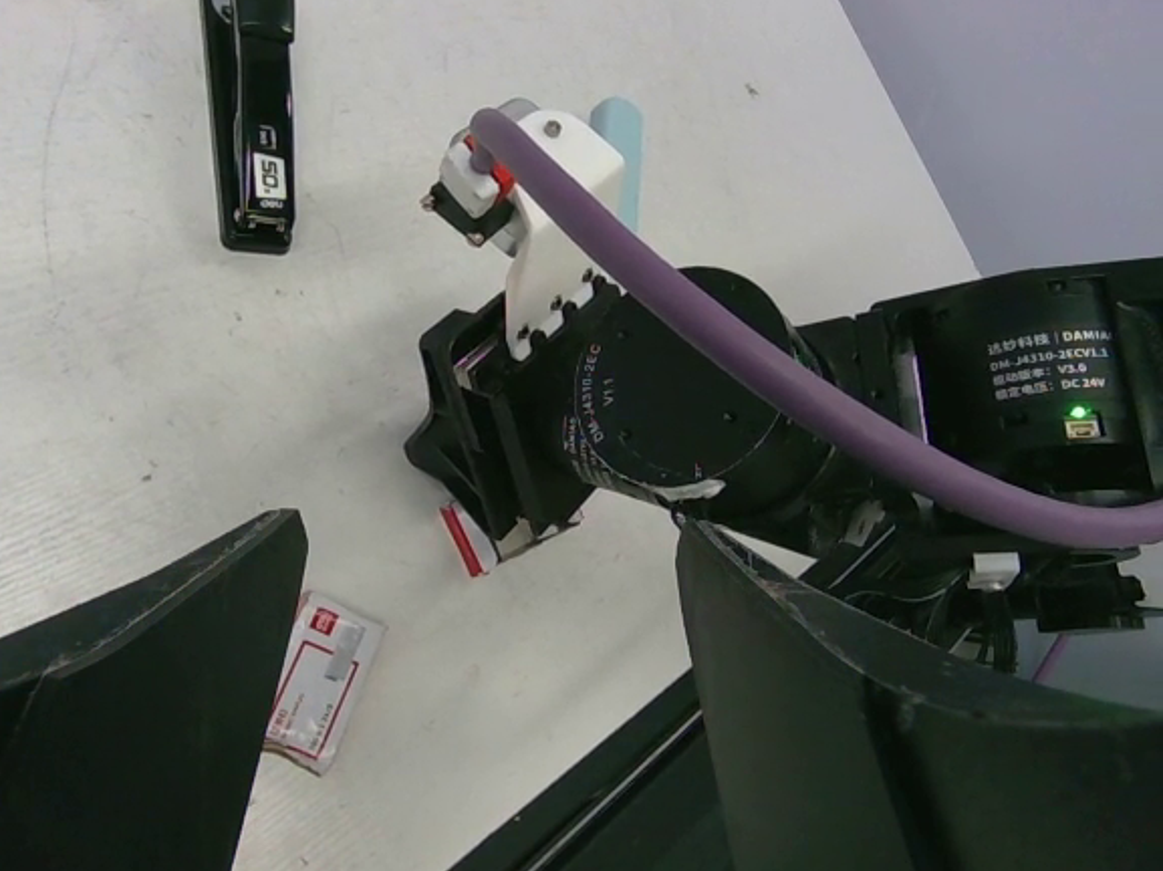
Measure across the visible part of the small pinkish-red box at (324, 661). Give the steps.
True span ≈ 6.4 cm
Edge pixels: (287, 757), (346, 607)
Span in pixels = √((346 − 287)² + (757 − 607)²) = 161 px
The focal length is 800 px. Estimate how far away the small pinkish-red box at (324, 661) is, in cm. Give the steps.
Distance = focal length × true span ÷ span in pixels = 800 × 6.4 ÷ 161 = 31.8 cm
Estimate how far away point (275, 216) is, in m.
0.354
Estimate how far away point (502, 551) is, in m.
0.397
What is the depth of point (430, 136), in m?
0.445
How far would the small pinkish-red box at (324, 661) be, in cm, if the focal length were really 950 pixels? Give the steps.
Distance = focal length × true span ÷ span in pixels = 950 × 6.4 ÷ 161 = 37.8 cm
